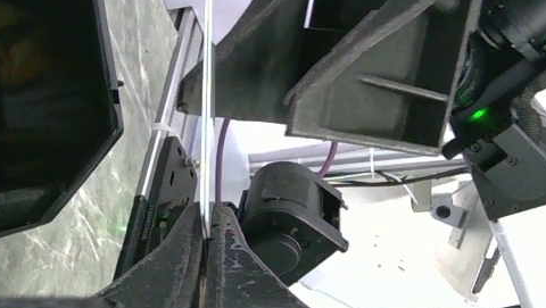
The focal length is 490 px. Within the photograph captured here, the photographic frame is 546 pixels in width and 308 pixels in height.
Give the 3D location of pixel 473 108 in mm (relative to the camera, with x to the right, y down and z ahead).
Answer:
(119, -27, 302)

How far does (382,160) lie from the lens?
737 mm

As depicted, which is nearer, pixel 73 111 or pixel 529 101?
pixel 73 111

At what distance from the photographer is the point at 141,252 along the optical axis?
378mm

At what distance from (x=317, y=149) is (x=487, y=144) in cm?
42.4

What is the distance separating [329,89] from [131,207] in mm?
260

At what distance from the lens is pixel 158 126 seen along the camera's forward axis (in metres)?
0.453

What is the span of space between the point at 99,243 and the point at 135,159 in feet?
0.295

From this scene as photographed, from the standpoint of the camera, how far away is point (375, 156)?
73.7cm

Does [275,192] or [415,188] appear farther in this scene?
[415,188]

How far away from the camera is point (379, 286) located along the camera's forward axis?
15.24 inches

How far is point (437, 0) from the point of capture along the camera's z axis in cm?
19.6

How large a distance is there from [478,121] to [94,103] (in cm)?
21.9

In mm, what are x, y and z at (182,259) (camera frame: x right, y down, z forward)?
(-18, 21, 97)

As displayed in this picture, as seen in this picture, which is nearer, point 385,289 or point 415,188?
point 385,289

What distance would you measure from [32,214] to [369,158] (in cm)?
58.4

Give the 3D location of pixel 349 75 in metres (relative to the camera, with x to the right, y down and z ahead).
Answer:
(0.027, -0.028, 0.176)

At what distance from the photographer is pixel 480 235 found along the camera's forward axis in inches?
28.95

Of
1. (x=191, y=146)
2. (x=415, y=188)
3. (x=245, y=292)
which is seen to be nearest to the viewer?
(x=245, y=292)

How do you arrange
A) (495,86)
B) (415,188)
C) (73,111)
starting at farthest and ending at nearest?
(415,188), (495,86), (73,111)

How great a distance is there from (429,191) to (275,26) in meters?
0.694

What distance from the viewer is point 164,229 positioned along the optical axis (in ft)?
1.291

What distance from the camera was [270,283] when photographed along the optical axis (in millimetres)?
86
